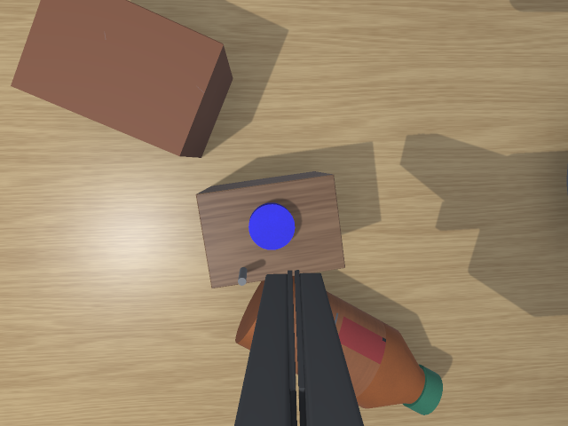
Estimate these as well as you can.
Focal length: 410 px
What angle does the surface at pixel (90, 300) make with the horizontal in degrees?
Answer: 0°
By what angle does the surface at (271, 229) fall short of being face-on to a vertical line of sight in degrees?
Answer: 0°
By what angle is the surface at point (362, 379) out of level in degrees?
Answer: 6°
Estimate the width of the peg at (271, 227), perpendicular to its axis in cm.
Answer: 2.4 centimeters
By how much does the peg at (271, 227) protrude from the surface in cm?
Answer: 0.9 centimeters
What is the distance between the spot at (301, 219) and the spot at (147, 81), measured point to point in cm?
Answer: 10.3 centimeters
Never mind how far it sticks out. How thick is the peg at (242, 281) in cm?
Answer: 0.4 centimeters
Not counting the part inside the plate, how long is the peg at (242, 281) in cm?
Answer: 2.1 centimeters
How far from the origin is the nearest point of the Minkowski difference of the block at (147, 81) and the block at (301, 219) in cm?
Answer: 2.1 centimeters
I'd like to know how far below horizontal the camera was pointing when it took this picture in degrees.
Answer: 82°
